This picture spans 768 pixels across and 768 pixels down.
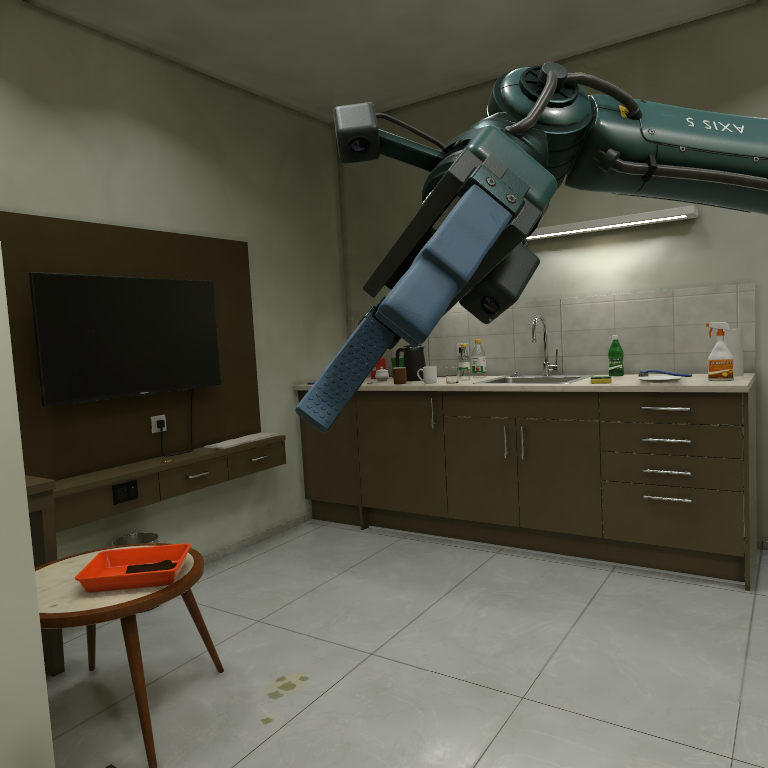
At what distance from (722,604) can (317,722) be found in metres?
1.762

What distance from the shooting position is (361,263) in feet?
14.406

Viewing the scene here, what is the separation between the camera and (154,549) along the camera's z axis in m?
2.115

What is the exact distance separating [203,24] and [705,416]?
291.6 centimetres

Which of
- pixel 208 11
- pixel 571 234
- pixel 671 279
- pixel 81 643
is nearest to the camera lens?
pixel 81 643

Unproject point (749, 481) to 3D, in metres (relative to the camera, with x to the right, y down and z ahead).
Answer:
(1.594, 0.425, 2.703)

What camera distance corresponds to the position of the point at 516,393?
3221 mm

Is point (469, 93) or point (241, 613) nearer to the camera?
point (241, 613)

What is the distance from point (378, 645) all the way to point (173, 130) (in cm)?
272.2

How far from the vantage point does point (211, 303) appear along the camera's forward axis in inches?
130.54

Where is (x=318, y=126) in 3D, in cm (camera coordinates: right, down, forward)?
(-44.9, -176.4, 424.7)

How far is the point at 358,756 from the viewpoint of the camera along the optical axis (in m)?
1.791

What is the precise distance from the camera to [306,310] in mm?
4138

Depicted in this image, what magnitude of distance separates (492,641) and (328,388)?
2.338m

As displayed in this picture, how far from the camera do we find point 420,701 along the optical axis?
6.695ft

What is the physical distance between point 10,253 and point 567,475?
107.04 inches

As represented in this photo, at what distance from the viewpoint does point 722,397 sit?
2.700 m

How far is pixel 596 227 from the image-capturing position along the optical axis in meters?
3.350

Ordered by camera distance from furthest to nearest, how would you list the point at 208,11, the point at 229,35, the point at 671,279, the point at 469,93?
the point at 469,93 > the point at 671,279 > the point at 229,35 > the point at 208,11

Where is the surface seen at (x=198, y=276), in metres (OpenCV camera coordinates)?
(-1.010, -0.585, 3.375)

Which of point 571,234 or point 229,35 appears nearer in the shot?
point 229,35

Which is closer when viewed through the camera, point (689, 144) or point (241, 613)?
point (689, 144)

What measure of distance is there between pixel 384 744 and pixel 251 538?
2.033 meters
